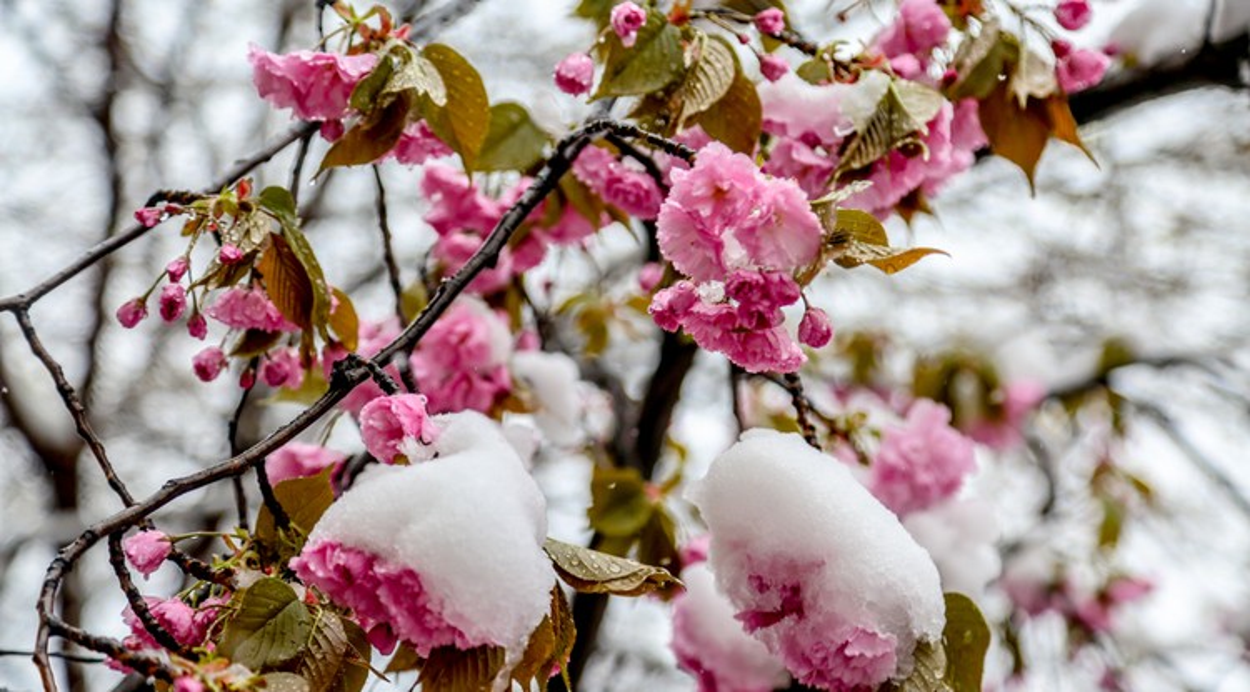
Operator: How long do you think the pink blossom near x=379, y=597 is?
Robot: 53 millimeters
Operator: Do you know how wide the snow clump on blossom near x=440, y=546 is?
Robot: 68 millimeters
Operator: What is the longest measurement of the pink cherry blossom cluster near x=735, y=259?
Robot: 66 millimeters
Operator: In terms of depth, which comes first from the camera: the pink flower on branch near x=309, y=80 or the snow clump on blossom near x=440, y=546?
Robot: The snow clump on blossom
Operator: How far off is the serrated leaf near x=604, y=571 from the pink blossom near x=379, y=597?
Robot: 67 millimeters
